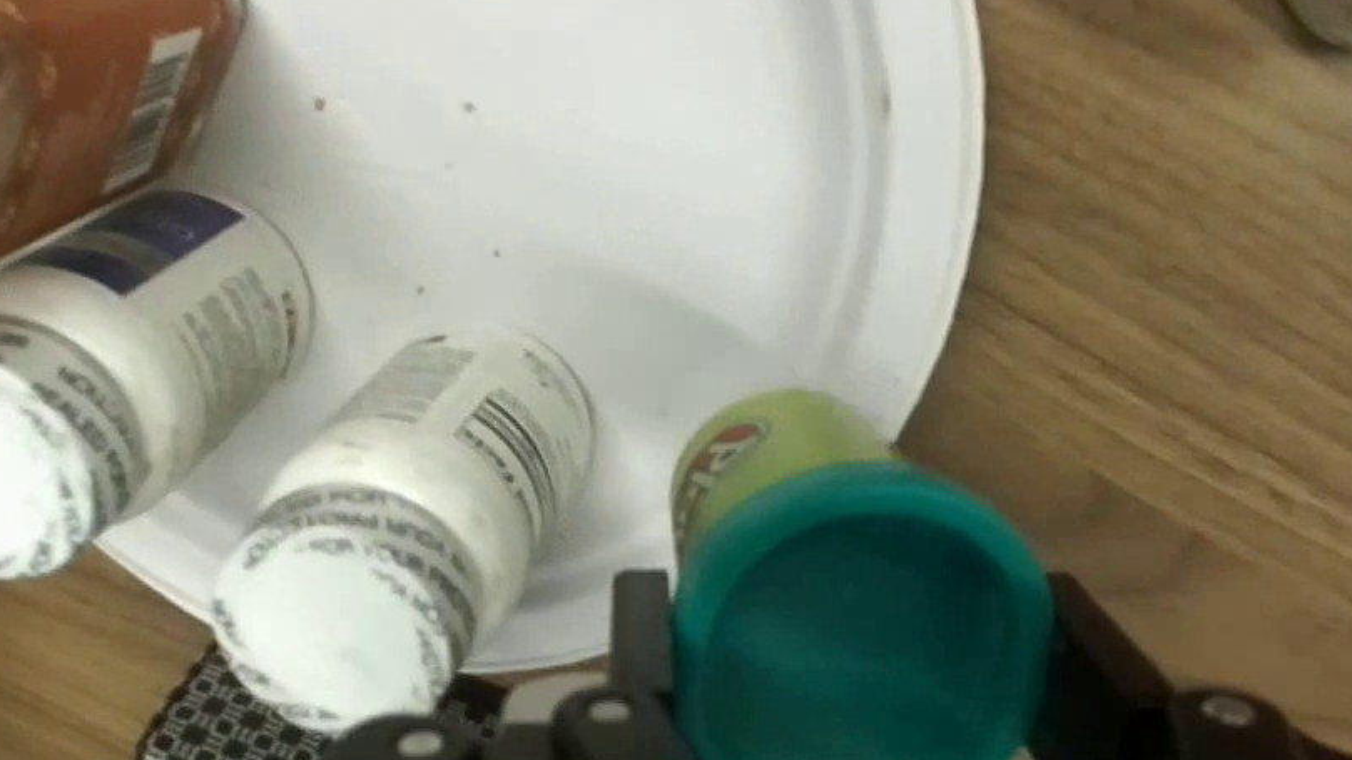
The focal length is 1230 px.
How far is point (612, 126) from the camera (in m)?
0.230
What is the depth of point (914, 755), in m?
0.157
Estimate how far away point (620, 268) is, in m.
0.242
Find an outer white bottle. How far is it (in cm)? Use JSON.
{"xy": [426, 511], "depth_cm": 19.4}
